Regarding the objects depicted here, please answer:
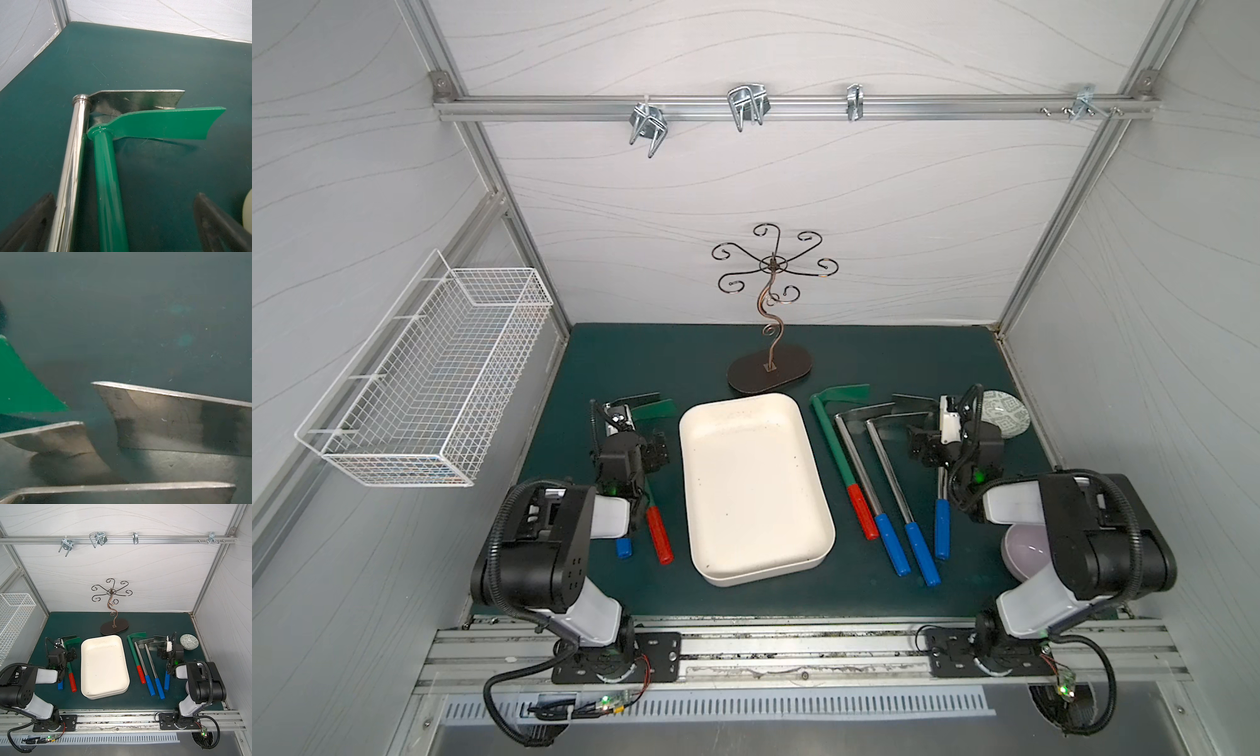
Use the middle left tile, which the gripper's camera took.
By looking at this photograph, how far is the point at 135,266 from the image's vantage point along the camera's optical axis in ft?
1.231

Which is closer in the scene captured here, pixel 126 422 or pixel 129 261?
pixel 126 422

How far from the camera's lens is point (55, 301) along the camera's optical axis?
0.353 meters

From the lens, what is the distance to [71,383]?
260mm

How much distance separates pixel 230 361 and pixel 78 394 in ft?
0.397

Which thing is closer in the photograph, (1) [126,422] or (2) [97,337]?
(1) [126,422]

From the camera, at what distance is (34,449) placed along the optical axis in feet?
0.613

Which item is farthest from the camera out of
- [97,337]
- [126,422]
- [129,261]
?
[129,261]

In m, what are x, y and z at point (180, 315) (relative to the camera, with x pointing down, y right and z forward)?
(-0.053, 0.053, 0.292)

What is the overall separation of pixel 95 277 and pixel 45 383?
0.153m

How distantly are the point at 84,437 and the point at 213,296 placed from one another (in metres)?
0.198

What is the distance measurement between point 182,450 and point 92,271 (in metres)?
0.255

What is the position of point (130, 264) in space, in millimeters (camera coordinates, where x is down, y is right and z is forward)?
(-117, 10, 380)

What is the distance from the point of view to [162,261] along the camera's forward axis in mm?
373

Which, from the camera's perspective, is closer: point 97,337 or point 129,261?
point 97,337

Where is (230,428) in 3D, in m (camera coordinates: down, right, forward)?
(0.026, 0.060, 0.165)

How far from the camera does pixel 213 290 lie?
1.019 feet

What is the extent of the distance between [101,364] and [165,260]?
6.63 inches

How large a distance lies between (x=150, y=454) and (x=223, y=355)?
101 mm

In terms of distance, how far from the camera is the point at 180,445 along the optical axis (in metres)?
0.187

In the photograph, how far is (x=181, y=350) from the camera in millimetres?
258

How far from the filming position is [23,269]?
415 mm

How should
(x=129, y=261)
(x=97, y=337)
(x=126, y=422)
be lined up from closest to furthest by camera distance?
(x=126, y=422) < (x=97, y=337) < (x=129, y=261)
